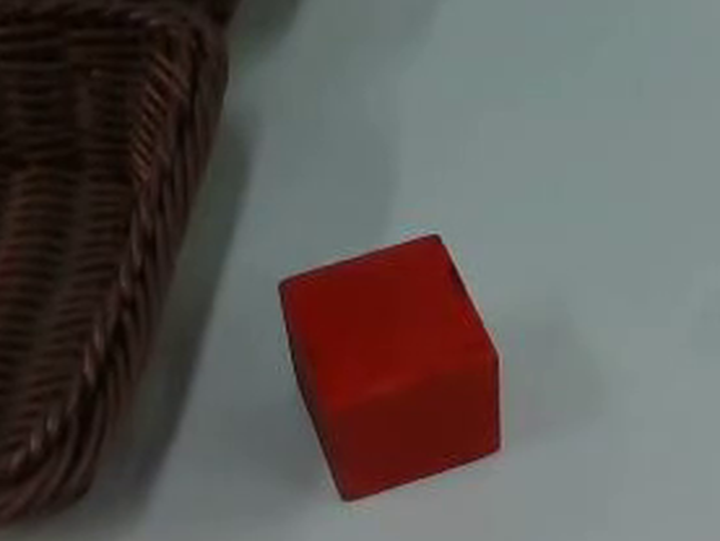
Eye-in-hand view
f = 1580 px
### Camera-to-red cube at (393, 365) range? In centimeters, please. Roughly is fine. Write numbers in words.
forty-three centimetres

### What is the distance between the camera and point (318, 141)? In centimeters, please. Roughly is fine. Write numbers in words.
fifty-six centimetres

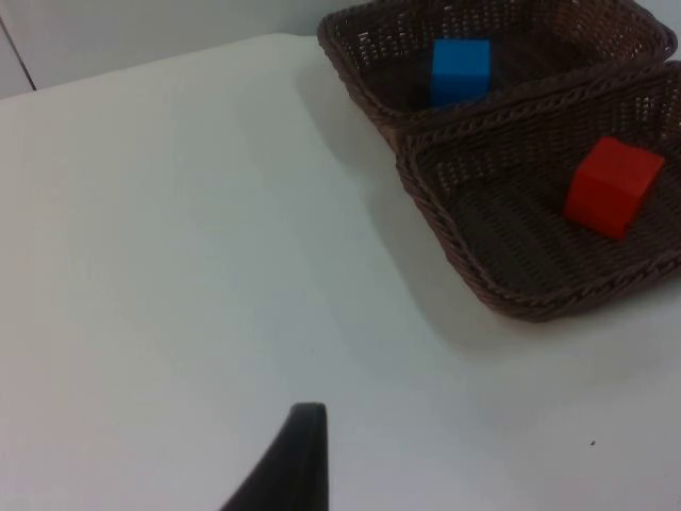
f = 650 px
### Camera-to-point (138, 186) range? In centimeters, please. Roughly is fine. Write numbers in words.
sixty centimetres

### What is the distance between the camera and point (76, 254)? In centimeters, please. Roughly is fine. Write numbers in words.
fifty-five centimetres

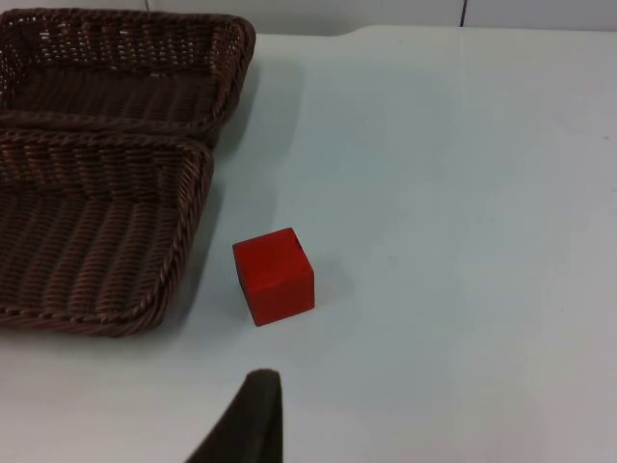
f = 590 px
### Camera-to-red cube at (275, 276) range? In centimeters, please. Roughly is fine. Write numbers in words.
forty-three centimetres

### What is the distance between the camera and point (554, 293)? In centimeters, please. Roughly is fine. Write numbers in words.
forty-seven centimetres

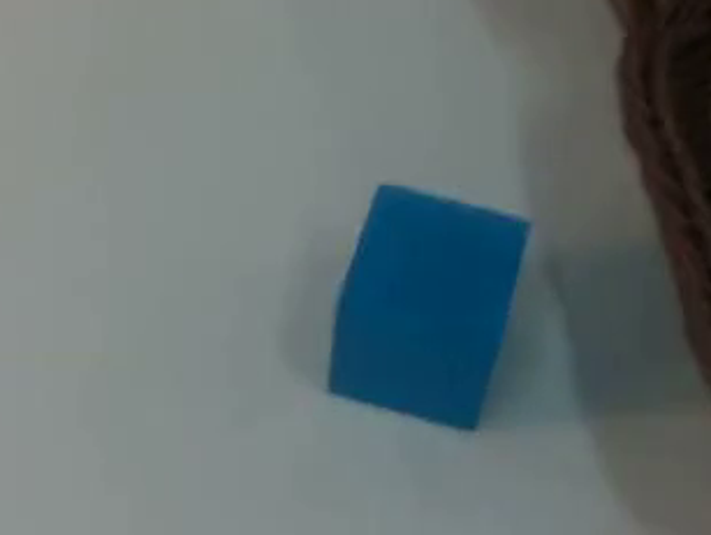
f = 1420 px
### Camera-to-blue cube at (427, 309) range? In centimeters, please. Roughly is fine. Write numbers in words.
forty-one centimetres

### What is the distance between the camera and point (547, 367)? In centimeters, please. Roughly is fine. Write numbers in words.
forty-six centimetres

